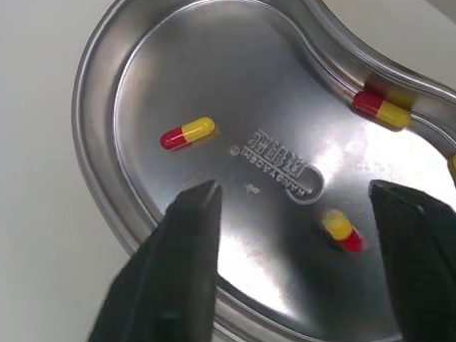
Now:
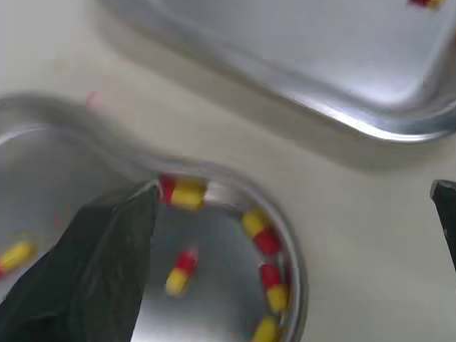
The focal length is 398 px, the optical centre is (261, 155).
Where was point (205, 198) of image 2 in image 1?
[414, 119]
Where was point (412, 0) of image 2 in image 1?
out of view
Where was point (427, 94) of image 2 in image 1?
out of view
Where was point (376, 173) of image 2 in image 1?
out of view
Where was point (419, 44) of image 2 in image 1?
out of view
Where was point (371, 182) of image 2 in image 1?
out of view
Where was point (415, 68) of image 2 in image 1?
out of view
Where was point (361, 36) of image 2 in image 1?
out of view
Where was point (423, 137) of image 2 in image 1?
out of view
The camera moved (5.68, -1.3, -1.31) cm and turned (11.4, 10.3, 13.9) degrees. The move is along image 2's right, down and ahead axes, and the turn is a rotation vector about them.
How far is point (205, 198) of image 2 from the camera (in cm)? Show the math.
Match in image 1: (414, 119)
Lens distortion: small
Corrected for the turn = (414, 119) rotated by (-11.4, -10.3, -13.9) degrees = (333, 172)
Parallax in x = 333 - 205 = 128 px
Pixels from centre = 333 - 261 = 72 px
Depth = (focal length · move right - pixels from centre · move ahead) / parallax = (398 · 5.68 - 72 · (-1.31)) / 128 = (2260.64 - (-94.32)) / 128 = 2354.96 / 128 = 18.4 cm
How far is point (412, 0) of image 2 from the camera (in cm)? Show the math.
Match in image 1: out of view, so can't triangulate
Depth ≈ 22.2 cm
